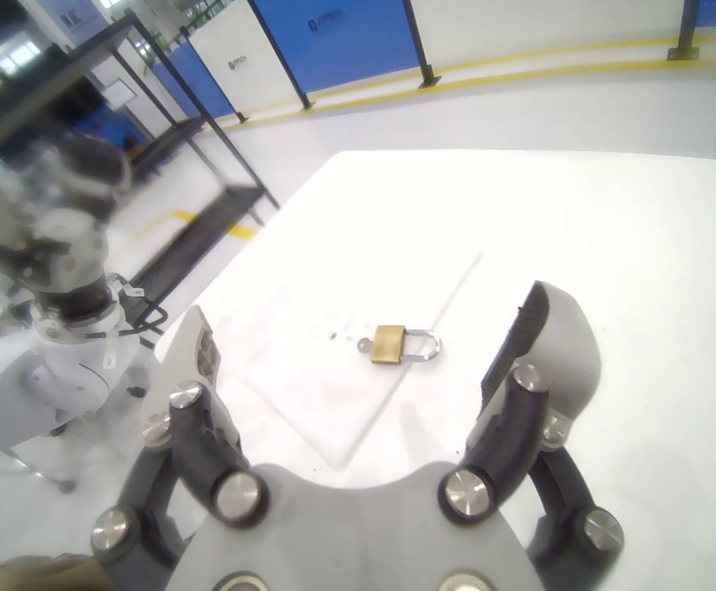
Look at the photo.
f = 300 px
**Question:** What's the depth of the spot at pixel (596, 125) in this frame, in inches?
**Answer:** Approximately 47.9in.

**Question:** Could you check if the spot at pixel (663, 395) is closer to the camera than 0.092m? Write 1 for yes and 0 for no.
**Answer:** 0

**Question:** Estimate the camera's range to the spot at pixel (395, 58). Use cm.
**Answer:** About 213.2cm from the camera.

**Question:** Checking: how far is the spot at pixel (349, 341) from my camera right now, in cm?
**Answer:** Around 37.5cm.

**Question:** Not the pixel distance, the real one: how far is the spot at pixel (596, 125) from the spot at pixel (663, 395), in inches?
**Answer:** They're about 60.2in apart.

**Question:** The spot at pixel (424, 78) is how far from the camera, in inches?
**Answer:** 84.7in from the camera.

